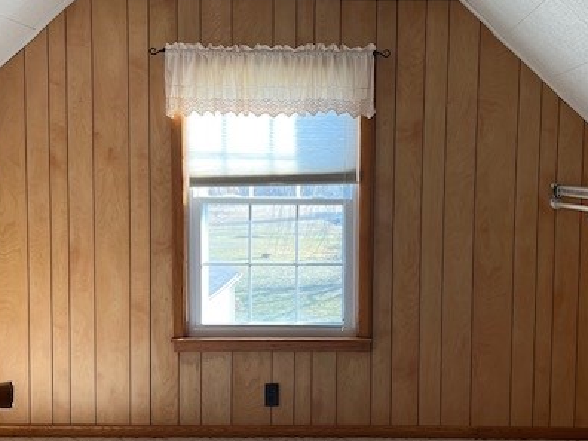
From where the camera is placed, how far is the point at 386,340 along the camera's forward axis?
339 cm

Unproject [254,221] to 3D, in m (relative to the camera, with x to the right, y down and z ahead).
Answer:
(-0.19, 0.01, 3.46)

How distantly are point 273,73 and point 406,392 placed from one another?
167cm

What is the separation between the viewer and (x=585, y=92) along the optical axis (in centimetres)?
290

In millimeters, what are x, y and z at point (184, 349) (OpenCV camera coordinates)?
(-522, 626, 3453)

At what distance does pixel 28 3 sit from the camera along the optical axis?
125 inches

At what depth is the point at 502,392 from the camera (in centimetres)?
335

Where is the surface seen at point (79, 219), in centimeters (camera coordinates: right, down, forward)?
(-102, -1, 347)

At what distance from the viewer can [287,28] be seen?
10.9 ft

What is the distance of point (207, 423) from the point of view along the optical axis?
3494 mm

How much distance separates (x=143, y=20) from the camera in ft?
11.1

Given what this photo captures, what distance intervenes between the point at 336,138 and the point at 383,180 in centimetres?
30

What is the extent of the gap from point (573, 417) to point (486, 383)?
1.53 feet

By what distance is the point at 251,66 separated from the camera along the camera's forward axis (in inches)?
129

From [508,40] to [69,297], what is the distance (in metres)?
2.43

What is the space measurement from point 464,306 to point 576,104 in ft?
3.59

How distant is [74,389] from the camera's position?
353 cm

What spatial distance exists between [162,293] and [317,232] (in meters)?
0.80
